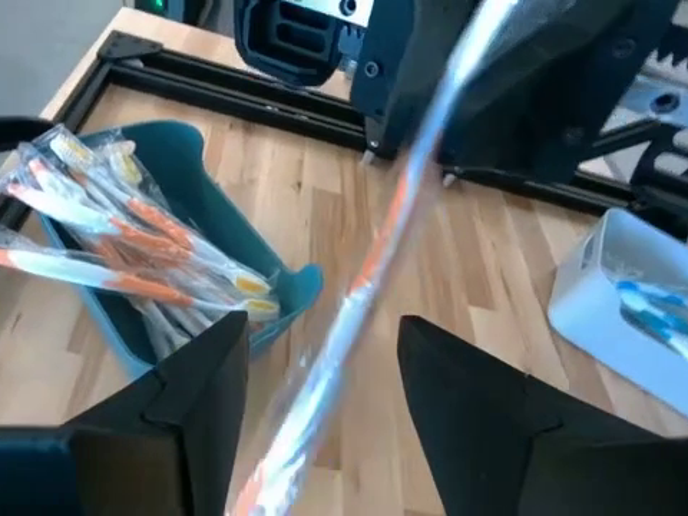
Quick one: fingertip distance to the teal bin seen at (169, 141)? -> Roughly 31.9 cm.
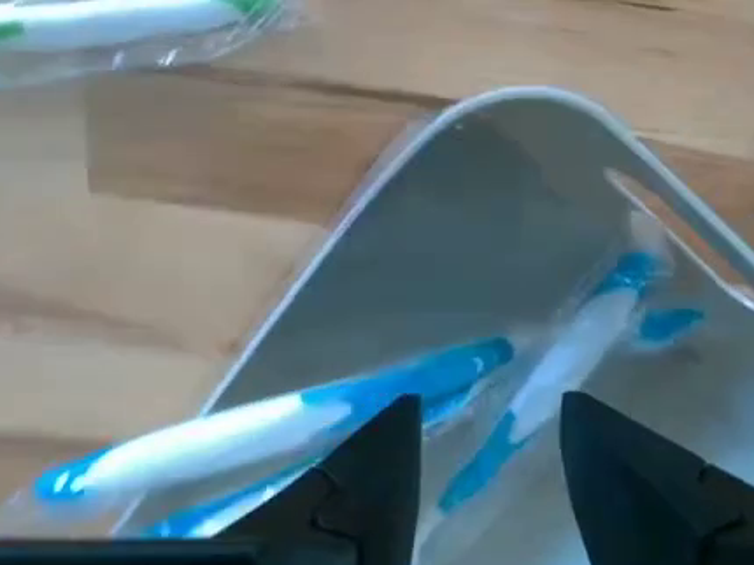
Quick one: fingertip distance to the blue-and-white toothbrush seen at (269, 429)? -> Roughly 6.4 cm.
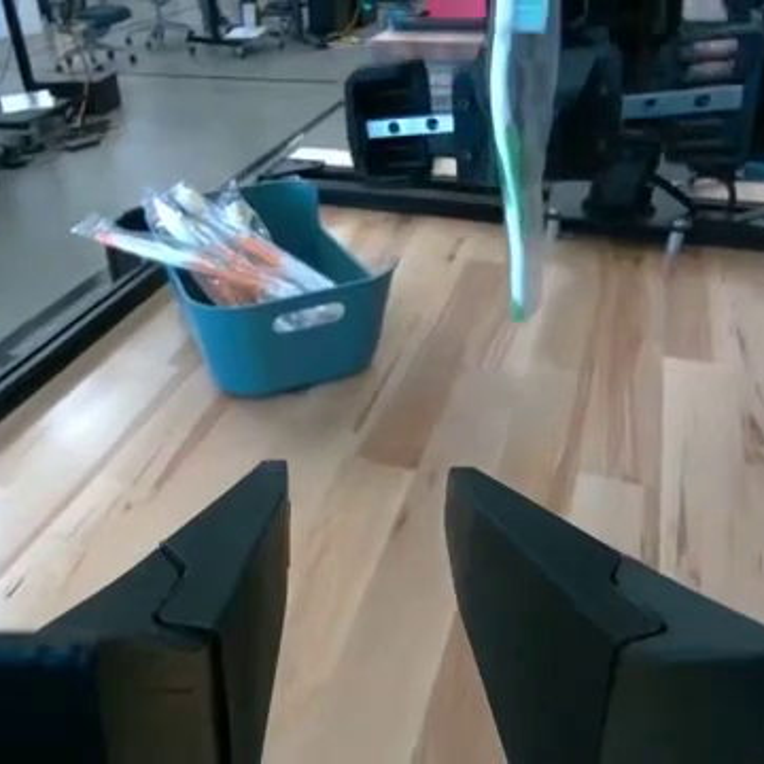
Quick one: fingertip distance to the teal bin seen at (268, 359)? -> Roughly 34.4 cm.
